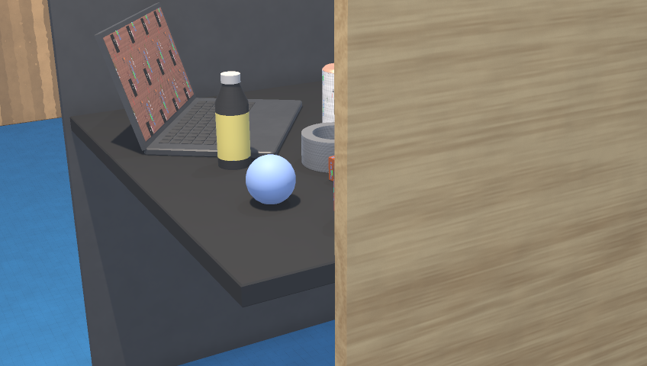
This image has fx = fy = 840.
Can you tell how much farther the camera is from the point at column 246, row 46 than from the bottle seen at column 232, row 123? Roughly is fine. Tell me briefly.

About 0.5 m further away.

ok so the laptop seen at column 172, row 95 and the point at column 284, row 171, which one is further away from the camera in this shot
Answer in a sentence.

The laptop seen at column 172, row 95 is further away.

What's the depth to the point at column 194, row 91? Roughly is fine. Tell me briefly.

Maybe 1.7 m.

